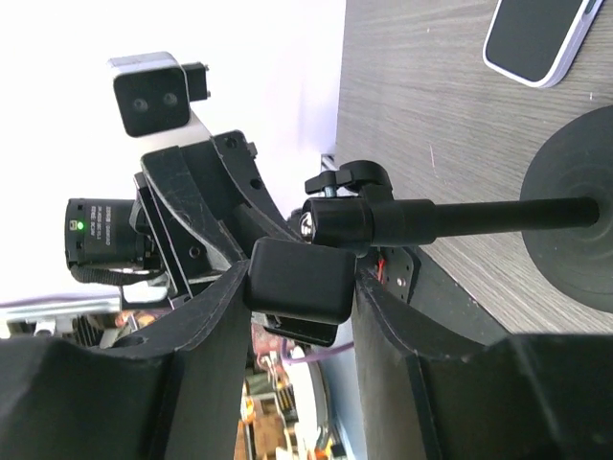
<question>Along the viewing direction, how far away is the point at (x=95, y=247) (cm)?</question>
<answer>The point at (x=95, y=247) lies at roughly 26.2 cm from the camera.</answer>
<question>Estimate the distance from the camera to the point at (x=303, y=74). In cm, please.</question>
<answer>The point at (x=303, y=74) is at a depth of 68.4 cm.</answer>
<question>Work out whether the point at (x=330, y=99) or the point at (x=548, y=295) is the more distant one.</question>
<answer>Of the pair the point at (x=330, y=99) and the point at (x=548, y=295), the one farther out is the point at (x=330, y=99).</answer>
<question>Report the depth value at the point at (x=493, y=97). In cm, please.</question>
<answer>From the viewpoint of this photo, the point at (x=493, y=97) is 29.1 cm away.</answer>
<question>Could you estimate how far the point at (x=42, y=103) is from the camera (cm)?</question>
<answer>From the lens, the point at (x=42, y=103) is about 60.8 cm away.</answer>
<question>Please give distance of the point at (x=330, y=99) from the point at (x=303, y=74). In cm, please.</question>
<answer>Going straight from the point at (x=330, y=99) to the point at (x=303, y=74) covers 7.1 cm.</answer>
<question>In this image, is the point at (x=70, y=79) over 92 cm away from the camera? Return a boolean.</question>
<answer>False</answer>
